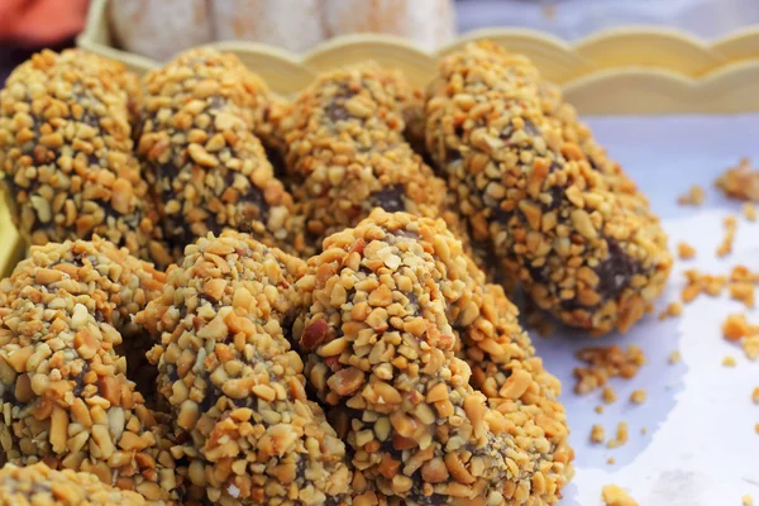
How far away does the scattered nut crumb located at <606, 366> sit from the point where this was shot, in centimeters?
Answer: About 38.7 centimeters.
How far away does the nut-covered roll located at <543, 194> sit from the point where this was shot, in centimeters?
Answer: About 36.0 centimeters.
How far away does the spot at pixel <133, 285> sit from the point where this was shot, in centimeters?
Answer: About 32.8 centimeters.
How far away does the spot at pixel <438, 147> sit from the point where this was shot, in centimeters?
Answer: About 36.7 centimeters.
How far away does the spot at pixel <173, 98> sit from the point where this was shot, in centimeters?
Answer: About 35.9 centimeters.
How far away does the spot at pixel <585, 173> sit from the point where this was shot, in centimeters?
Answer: About 36.6 centimeters.
